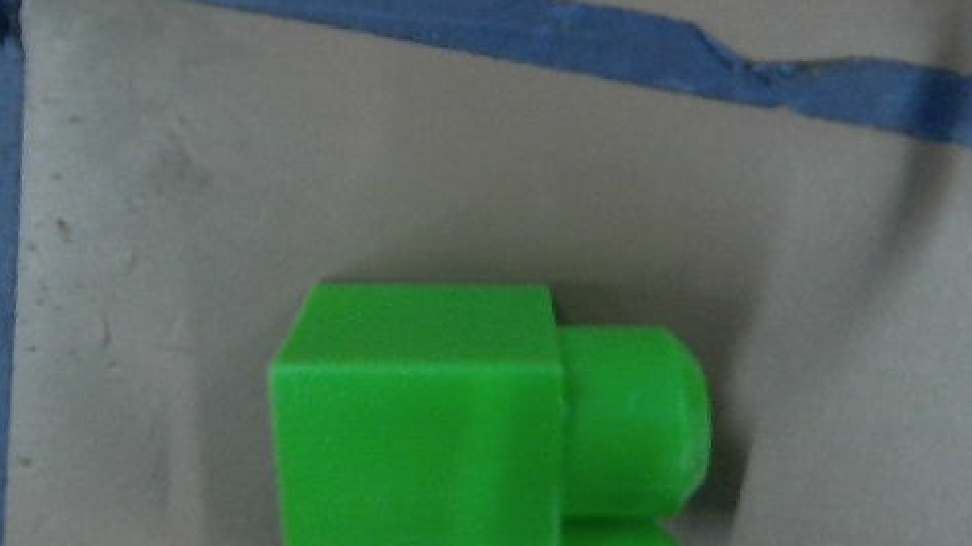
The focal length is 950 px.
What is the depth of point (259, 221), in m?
0.148
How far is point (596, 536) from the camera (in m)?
0.140
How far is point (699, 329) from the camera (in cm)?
14.9
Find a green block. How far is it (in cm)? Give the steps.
Pixel: (457, 432)
Endpoints: (282, 507), (679, 507)
Apparent span = 679 - 282 = 397 px
Actual span ≈ 5.5 cm
Depth = focal length × actual span / apparent span = 950 × 5.5 / 397 = 13.2 cm
